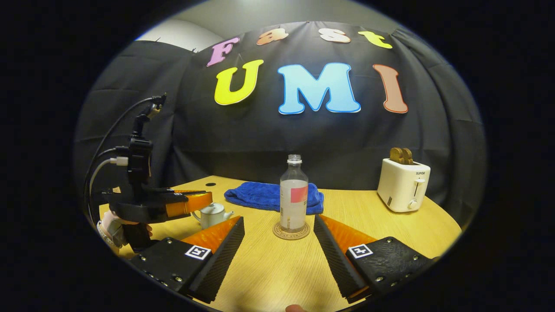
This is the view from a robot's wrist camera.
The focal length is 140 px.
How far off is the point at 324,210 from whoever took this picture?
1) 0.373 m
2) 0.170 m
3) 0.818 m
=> 1
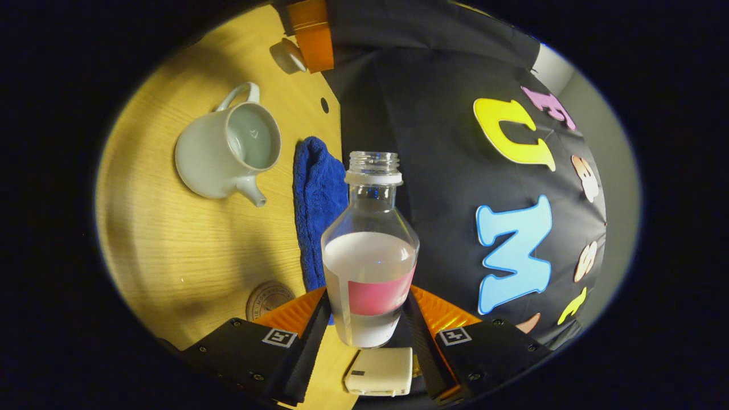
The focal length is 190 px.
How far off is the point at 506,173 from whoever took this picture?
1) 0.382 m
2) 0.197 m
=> 1
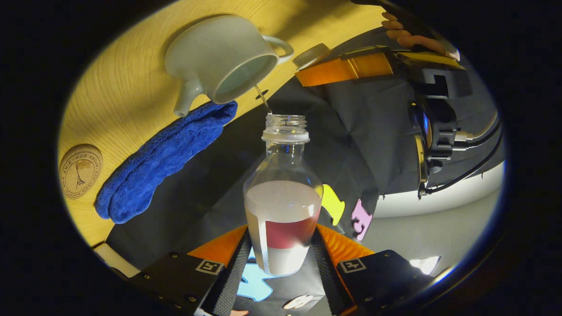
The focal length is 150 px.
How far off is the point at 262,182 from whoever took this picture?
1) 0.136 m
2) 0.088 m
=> 2
